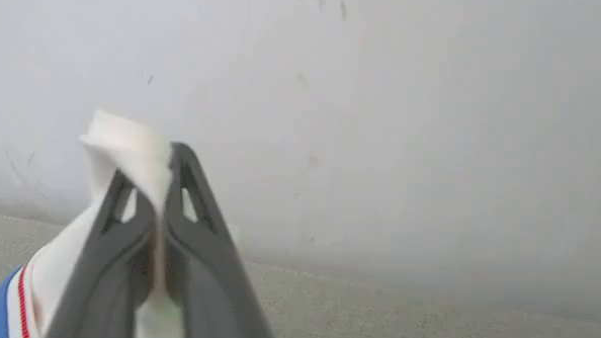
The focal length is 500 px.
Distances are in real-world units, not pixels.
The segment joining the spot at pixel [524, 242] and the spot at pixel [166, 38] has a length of 35.6 cm.
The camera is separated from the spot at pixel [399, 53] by 40.0 cm.
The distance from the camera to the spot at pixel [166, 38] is 42.3 cm.
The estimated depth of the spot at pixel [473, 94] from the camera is 41.5 cm.
